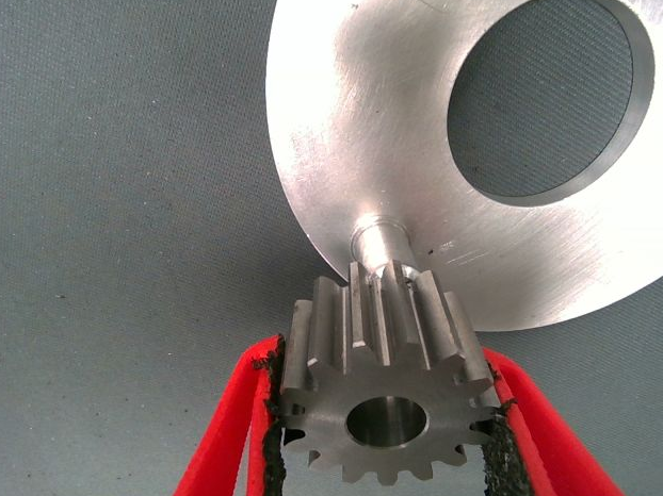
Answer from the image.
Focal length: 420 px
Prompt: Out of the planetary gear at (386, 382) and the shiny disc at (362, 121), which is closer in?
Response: the planetary gear

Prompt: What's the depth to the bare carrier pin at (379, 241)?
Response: 10.2 cm

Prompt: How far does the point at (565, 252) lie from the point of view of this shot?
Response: 11.6 cm

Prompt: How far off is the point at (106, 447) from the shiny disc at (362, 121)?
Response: 15.2 cm

